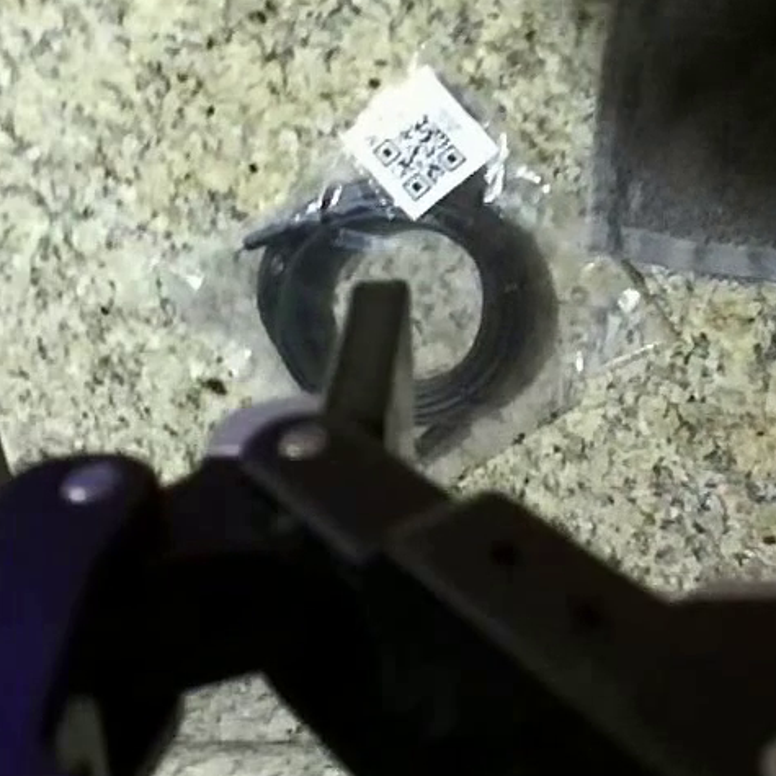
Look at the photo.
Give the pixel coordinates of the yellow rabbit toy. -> Not visible.
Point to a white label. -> <419, 146>
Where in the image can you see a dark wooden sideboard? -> Not in frame.
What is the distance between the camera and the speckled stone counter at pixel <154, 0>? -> Approximately 55.3 centimetres.
